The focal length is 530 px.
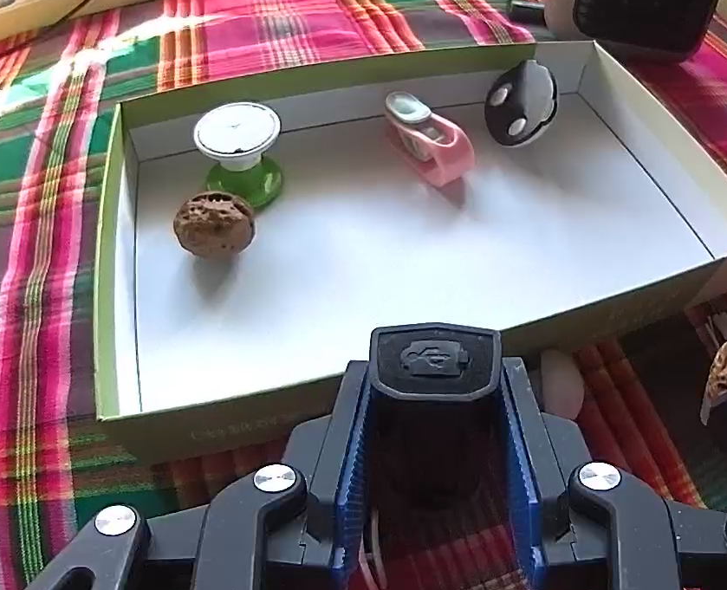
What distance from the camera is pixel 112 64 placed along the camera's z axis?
0.29 metres

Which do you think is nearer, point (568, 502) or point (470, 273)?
point (568, 502)

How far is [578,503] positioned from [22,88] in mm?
366

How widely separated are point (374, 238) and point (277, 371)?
66mm

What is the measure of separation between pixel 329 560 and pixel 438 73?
8.79 inches

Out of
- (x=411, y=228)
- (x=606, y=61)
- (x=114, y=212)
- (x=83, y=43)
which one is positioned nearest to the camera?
(x=114, y=212)

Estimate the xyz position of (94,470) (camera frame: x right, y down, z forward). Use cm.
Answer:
(-8.9, 5.9, 15.4)

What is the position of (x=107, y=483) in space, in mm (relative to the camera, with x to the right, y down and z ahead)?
(-84, 62, 152)

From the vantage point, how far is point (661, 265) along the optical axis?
200 mm

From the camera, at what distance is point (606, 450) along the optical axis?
15.9cm

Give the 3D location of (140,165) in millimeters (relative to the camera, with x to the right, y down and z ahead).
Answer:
(-105, -58, 229)

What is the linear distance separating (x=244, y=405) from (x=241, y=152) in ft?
0.32

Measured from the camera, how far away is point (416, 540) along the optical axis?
0.476ft

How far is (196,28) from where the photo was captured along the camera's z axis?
30.8 centimetres

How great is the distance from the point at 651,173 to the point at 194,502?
0.795 feet

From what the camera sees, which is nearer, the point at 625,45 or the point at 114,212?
the point at 114,212

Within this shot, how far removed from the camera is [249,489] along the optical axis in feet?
0.27

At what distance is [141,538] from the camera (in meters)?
0.07

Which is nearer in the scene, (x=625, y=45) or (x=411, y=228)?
(x=411, y=228)

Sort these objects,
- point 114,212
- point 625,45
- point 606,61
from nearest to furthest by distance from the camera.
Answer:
point 114,212 → point 606,61 → point 625,45

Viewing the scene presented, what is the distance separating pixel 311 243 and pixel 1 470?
0.15 m

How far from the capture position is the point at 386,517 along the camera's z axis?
0.490 ft

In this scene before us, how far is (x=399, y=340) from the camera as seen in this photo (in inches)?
4.58
